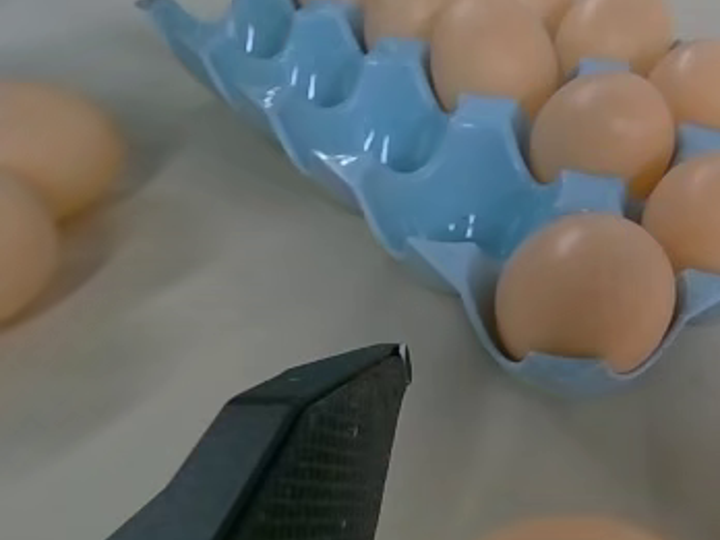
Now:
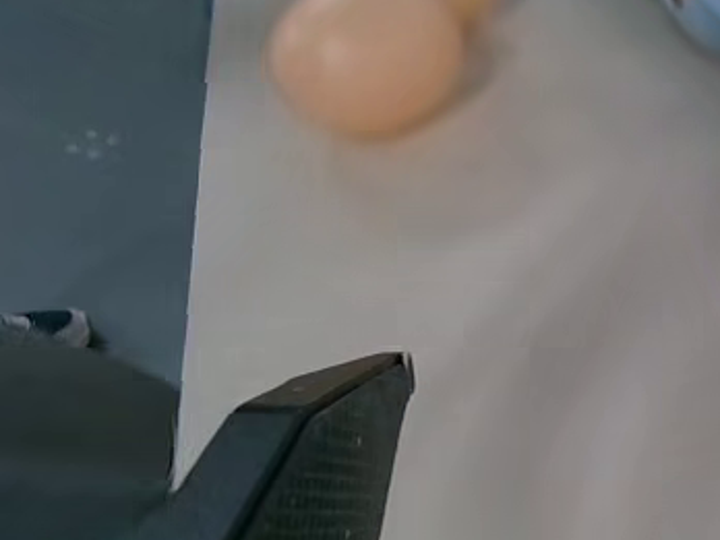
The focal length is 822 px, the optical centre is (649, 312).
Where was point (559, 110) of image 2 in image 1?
[201, 283]
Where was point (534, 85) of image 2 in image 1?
[173, 260]
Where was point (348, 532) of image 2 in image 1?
on the gripper
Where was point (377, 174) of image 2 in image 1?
out of view
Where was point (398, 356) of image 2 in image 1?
on the gripper
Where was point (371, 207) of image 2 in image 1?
out of view
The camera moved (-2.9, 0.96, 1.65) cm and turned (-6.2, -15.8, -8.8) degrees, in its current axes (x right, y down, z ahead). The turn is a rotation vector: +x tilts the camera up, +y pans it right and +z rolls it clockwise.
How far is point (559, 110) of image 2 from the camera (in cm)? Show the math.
Match in image 1: (201, 283)
Lens distortion: small
With the camera's turn undone = (201, 283) rotated by (6.2, 15.8, 8.8) degrees = (473, 154)
Disparity in x = 473 - 559 = -86 px
Pixels from centre = 473 - 649 = -176 px
Depth = (focal length · move right - pixels from centre · move ahead) / disparity = (822 · (-2.9) - (-176) · 1.65) / (-86) = (-2383.8 - (-290.4)) / (-86) = -2093.4 / (-86) = 24.3 cm
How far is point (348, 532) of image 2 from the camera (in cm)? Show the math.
Match in image 1: it moves with the camera, so can't triangulate
Depth by eye ≈ 8.1 cm
